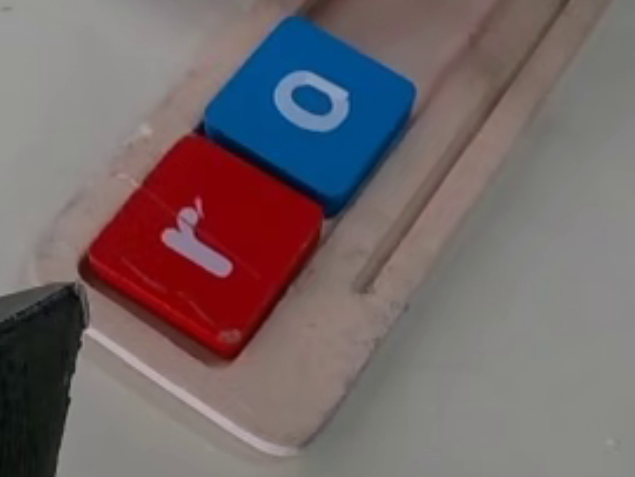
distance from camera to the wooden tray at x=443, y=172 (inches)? Around 6.9 inches.
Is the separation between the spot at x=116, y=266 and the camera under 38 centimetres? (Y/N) Y
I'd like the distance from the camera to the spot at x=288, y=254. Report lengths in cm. It's about 16.1 centimetres away.
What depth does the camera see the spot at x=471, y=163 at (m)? It's 0.177 metres away.
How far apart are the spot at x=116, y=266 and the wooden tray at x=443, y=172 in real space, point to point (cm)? Around 6.3 centimetres.
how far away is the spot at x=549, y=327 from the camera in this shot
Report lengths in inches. Close to 6.5 inches.
